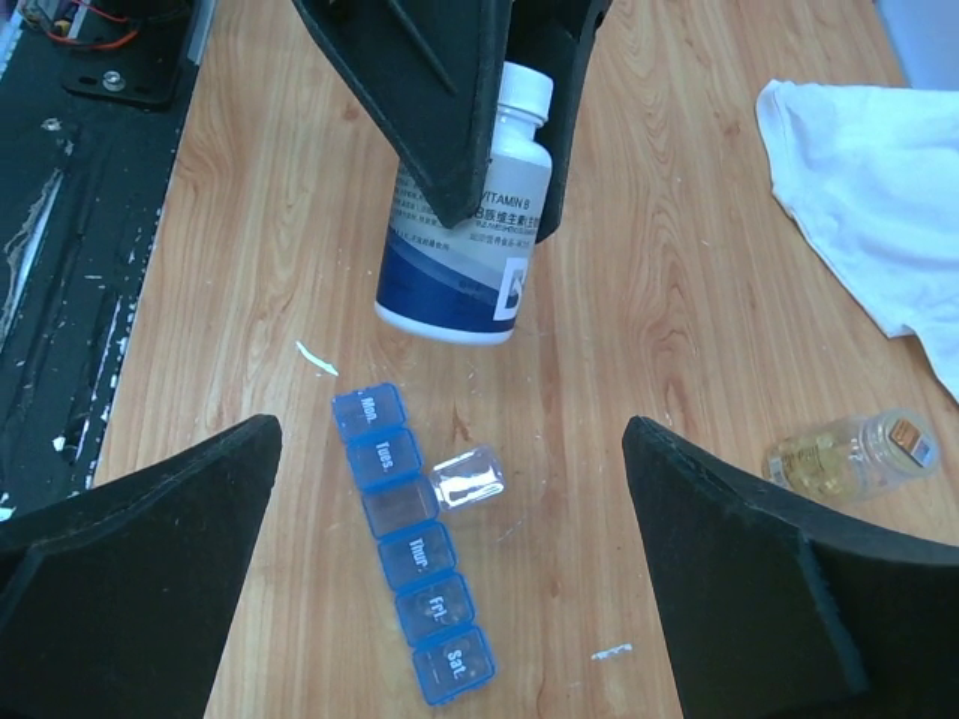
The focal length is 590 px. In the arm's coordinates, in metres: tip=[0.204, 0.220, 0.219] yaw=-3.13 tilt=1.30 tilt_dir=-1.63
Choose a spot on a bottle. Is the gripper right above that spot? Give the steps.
Bottle: at (857, 457)
Going straight down, the gripper lands at: (377, 529)
Gap right in the image ≈ 0.269 m
Gap up in the image ≈ 0.041 m
Image right, in the arm's axes = (cos(yaw), sin(yaw)) = (cos(-3.13), sin(-3.13)) = (-1.000, -0.012)
Image up, in the arm's axes = (-sin(yaw), cos(yaw)) = (0.012, -1.000)
Move = gap right · image right + gap up · image up = 0.269 · (-1.000, -0.012) + 0.041 · (0.012, -1.000) = (-0.269, -0.044) m
Target = tip + move = (0.204, 0.220) + (-0.269, -0.044) = (-0.065, 0.176) m
Distance to move = √((-0.269)² + (-0.044)²) = 0.273 m
Lined up (within 0.02 m)? 0.273 ≥ 0.02, so no
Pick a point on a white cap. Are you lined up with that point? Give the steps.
White cap: at (525, 89)
Going straight down, the gripper lands at: (377, 529)
Gap right in the image ≈ 0.015 m
Gap up in the image ≈ 0.100 m
Image right, in the arm's axes = (cos(yaw), sin(yaw)) = (cos(-3.13), sin(-3.13)) = (-1.000, -0.012)
Image up, in the arm's axes = (-sin(yaw), cos(yaw)) = (0.012, -1.000)
Move = gap right · image right + gap up · image up = 0.015 · (-1.000, -0.012) + 0.100 · (0.012, -1.000) = (-0.014, -0.100) m
Target = tip + move = (0.204, 0.220) + (-0.014, -0.100) = (0.190, 0.120) m
Distance to move = √((-0.014)² + (-0.100)²) = 0.101 m
Lined up (within 0.02 m)? 0.101 ≥ 0.02, so no
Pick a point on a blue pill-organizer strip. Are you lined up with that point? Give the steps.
Blue pill-organizer strip: at (454, 662)
Going straight down, the gripper lands at: (377, 529)
Gap right in the image ≈ 0.042 m
Gap up in the image ≈ -0.065 m
Image right, in the arm's axes = (cos(yaw), sin(yaw)) = (cos(-3.13), sin(-3.13)) = (-1.000, -0.012)
Image up, in the arm's axes = (-sin(yaw), cos(yaw)) = (0.012, -1.000)
Move = gap right · image right + gap up · image up = 0.042 · (-1.000, -0.012) + (-0.065) · (0.012, -1.000) = (-0.043, 0.064) m
Target = tip + move = (0.204, 0.220) + (-0.043, 0.064) = (0.161, 0.284) m
Distance to move = √((-0.043)² + 0.064²) = 0.077 m
Lined up (within 0.02 m)? 0.077 ≥ 0.02, so no
